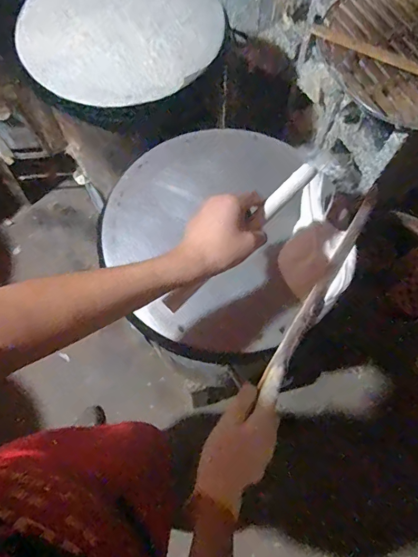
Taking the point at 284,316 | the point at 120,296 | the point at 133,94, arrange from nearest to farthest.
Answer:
the point at 120,296 → the point at 284,316 → the point at 133,94

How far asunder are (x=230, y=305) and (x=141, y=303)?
20.2 centimetres

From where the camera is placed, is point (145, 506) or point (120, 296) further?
point (145, 506)

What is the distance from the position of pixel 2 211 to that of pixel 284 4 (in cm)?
110.6

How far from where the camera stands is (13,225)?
1.482 meters

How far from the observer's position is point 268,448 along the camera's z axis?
0.466 meters

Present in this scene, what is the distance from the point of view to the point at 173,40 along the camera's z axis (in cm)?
73.2

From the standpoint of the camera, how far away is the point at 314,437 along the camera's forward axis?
134.2 cm

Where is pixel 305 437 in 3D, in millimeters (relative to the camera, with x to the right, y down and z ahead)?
(331, 545, 1366)

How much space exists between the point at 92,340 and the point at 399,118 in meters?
1.057

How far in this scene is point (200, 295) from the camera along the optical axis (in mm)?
573

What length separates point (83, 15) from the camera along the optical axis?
2.470 feet

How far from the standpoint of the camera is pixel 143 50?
28.21 inches

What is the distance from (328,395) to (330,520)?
1.231ft

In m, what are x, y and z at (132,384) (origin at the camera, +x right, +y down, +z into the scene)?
(-0.246, 0.341, 1.292)

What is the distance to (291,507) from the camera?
50.63 inches

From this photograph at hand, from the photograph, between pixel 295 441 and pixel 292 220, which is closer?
pixel 292 220

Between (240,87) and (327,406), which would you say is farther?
(327,406)

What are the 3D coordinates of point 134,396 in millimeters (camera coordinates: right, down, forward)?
(-236, 377, 1281)

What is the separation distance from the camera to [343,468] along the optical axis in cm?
129.7

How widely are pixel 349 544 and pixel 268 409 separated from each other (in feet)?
3.195

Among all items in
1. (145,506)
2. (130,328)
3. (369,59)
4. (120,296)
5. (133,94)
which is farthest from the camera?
(130,328)

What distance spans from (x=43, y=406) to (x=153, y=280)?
1.059 meters
